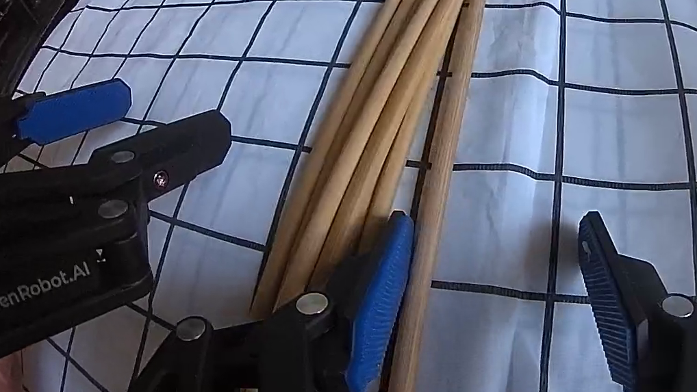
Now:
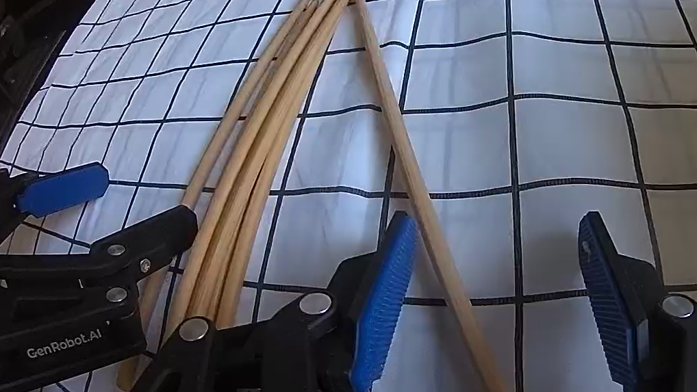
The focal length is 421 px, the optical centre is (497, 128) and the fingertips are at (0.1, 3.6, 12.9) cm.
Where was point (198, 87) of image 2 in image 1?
[291, 23]
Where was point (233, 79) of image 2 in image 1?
[341, 19]
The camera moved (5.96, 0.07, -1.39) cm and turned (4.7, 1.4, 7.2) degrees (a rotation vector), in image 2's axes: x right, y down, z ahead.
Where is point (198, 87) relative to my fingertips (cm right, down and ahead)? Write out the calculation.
In image 1: (291, 23)
Lens distortion: too large to triangulate
Depth by eye ≈ 18.6 cm
Right of the camera ≈ -16.3 cm
Down from the camera ≈ -2.2 cm
Offset = (right, down, depth) − fingertips = (-16.3, -2.2, 18.6) − (0.1, 3.6, 12.9) = (-16.4, -5.8, 5.7) cm
Between the fingers? no
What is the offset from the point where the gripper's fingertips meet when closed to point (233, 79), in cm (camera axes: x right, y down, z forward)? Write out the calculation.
In image 1: (341, 19)
Lens distortion: too large to triangulate
Depth by eye ≈ 18.8 cm
Right of the camera ≈ -13.8 cm
Down from the camera ≈ -2.5 cm
Offset = (right, down, depth) − fingertips = (-13.8, -2.5, 18.8) − (0.1, 3.6, 12.9) = (-13.9, -6.1, 5.9) cm
Between the fingers? no
